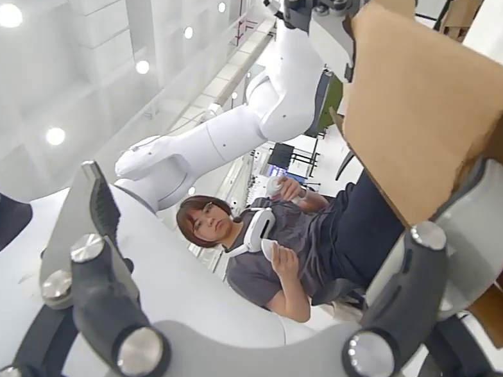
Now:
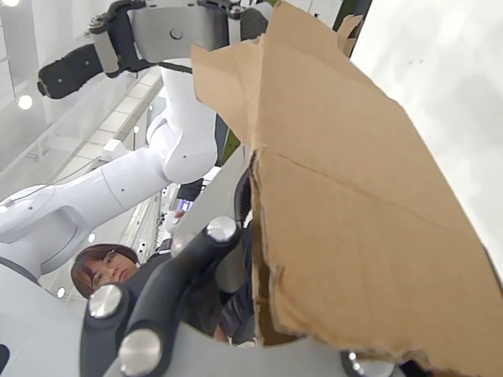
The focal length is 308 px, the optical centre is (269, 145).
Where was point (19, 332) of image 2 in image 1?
[143, 249]
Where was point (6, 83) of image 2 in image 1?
[128, 50]
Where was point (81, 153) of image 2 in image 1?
[186, 115]
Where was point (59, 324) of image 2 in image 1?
[172, 252]
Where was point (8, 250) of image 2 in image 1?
[135, 186]
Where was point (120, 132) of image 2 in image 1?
[220, 97]
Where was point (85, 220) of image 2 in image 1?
[192, 169]
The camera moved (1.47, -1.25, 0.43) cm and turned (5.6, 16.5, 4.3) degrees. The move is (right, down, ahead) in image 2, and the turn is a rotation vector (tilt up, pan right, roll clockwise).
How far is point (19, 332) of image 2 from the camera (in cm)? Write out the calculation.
In image 1: (143, 249)
Lens distortion: too large to triangulate
Estimated depth ≈ 32.4 cm
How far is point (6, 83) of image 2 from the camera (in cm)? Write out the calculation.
In image 1: (128, 50)
Lens distortion: too large to triangulate
Estimated depth ≈ 443.0 cm
